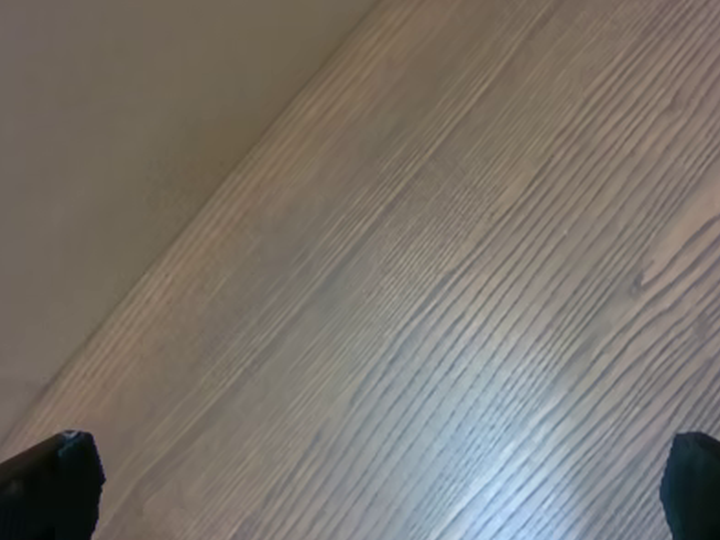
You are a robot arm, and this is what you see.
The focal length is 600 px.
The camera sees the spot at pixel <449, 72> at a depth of 548 mm.
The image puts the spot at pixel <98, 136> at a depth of 489 mm.
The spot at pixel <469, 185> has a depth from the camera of 505 mm.
